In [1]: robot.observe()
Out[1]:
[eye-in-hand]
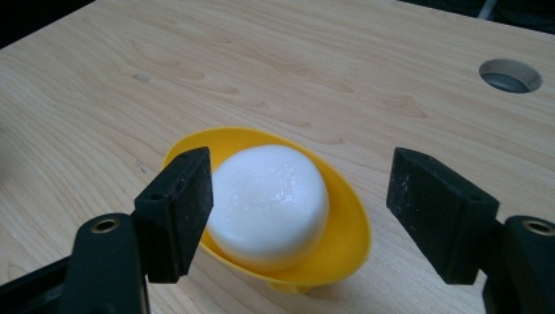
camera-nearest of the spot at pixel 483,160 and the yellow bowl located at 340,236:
yellow bowl located at 340,236
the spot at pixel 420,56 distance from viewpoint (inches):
11.5
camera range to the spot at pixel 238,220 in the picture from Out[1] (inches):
5.3
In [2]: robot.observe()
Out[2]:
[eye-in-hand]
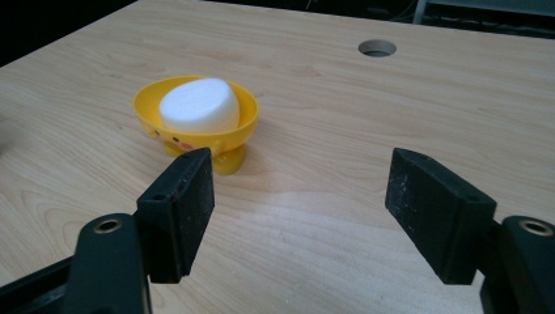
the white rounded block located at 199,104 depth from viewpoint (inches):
9.0
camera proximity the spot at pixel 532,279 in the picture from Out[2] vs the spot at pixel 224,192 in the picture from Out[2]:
spot at pixel 532,279 in the picture from Out[2]
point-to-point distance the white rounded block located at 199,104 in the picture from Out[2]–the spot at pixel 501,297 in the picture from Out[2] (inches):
8.4
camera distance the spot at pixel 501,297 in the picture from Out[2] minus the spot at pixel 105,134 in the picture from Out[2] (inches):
-10.2
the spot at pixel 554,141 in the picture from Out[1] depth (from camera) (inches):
8.6
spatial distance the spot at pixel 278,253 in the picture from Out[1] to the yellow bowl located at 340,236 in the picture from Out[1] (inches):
1.5
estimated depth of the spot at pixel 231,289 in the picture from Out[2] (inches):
7.6
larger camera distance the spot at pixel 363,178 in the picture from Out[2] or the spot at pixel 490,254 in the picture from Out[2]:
spot at pixel 363,178 in the picture from Out[2]
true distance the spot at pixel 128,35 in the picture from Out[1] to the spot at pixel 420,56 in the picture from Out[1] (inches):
14.1
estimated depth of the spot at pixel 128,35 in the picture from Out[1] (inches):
14.7
